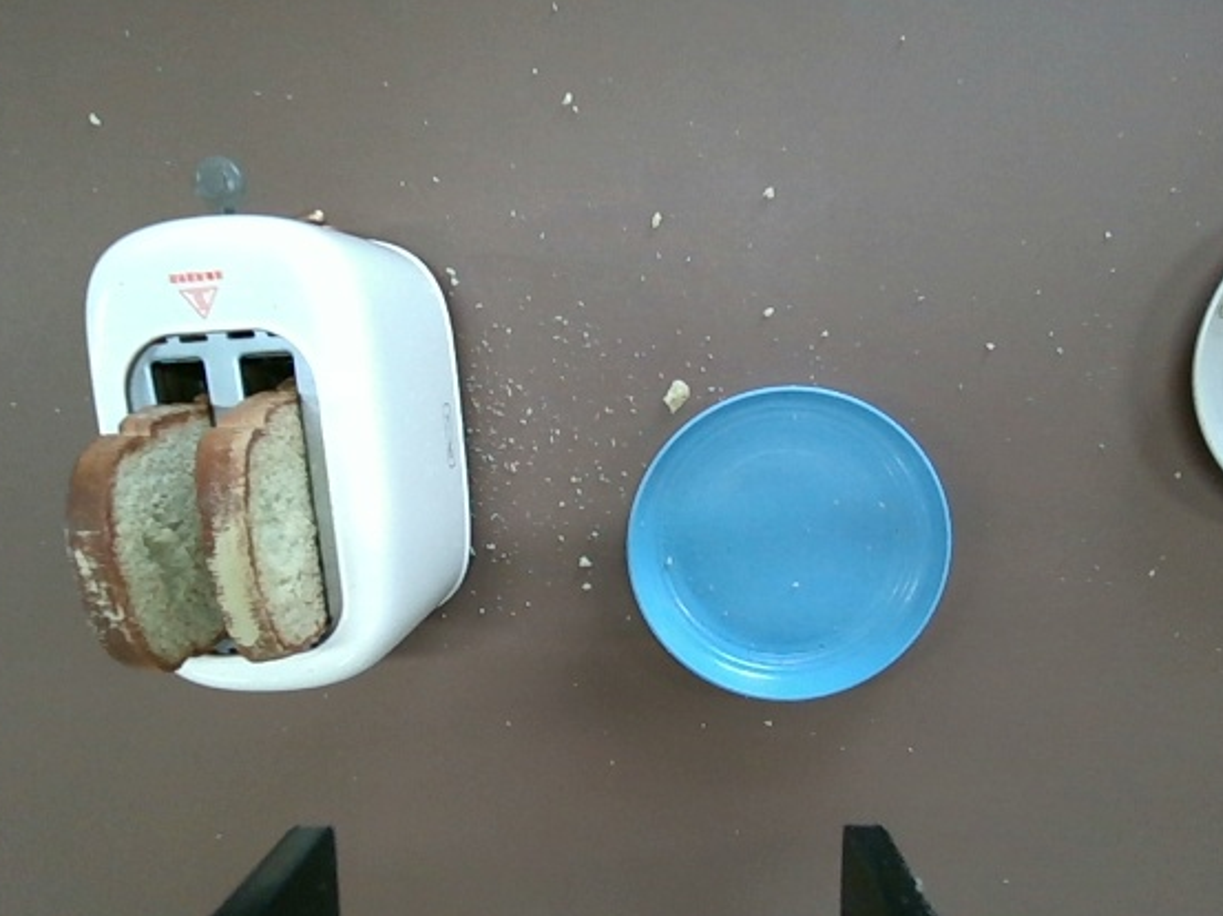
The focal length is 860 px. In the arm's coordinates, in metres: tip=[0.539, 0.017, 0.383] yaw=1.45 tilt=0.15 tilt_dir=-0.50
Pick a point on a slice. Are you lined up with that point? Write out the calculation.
Slice: at (131, 521)
Where the gripper would land: (661, 487)
Gap right in the picture ≈ -0.204 m
Gap up in the picture ≈ 0.027 m (measured in the arm's xy plane; from this camera angle, the point appears below the landing spot)
Picture right, in the arm's axes = (cos(yaw), sin(yaw)) = (cos(1.45), sin(1.45)) = (0.121, 0.993)
Picture up, in the arm's axes = (-sin(yaw), cos(yaw)) = (-0.993, 0.121)
Move = gap right × picture right + gap up × picture up = -0.204 × (0.121, 0.993) + 0.027 × (-0.993, 0.121) = (-0.051, -0.199) m
New position = tip + move = (0.539, 0.017) + (-0.051, -0.199) = (0.488, -0.182) m
Length of the move = √((-0.051)² + (-0.199)²) = 0.205 m
Lined up (within 0.02 m)? 0.205 ≥ 0.02, so no
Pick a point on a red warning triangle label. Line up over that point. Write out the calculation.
Red warning triangle label: at (200, 295)
Where the gripper would land: (661, 487)
Gap right in the picture ≈ -0.194 m
Gap up in the picture ≈ 0.115 m
Picture right, in the arm's axes = (cos(yaw), sin(yaw)) = (cos(1.45), sin(1.45)) = (0.121, 0.993)
Picture up, in the arm's axes = (-sin(yaw), cos(yaw)) = (-0.993, 0.121)
Move = gap right × picture right + gap up × picture up = -0.194 × (0.121, 0.993) + 0.115 × (-0.993, 0.121) = (-0.138, -0.179) m
New position = tip + move = (0.539, 0.017) + (-0.138, -0.179) = (0.401, -0.162) m
Length of the move = √((-0.138)² + (-0.179)²) = 0.226 m
Lined up before moving (within 0.02 m)? 0.226 ≥ 0.02, so no
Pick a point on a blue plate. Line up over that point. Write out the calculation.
Blue plate: at (788, 521)
Where the gripper would land: (661, 487)
Gap right in the picture ≈ 0.078 m
Gap up in the picture ≈ -0.024 m
Picture right, in the arm's axes = (cos(yaw), sin(yaw)) = (cos(1.45), sin(1.45)) = (0.121, 0.993)
Picture up, in the arm's axes = (-sin(yaw), cos(yaw)) = (-0.993, 0.121)
Move = gap right × picture right + gap up × picture up = 0.078 × (0.121, 0.993) + (-0.024) × (-0.993, 0.121) = (0.033, 0.075) m
New position = tip + move = (0.539, 0.017) + (0.033, 0.075) = (0.572, 0.092) m
Length of the move = √(0.033² + 0.075²) = 0.082 m
Lined up before moving (within 0.02 m)? 0.082 ≥ 0.02, so no
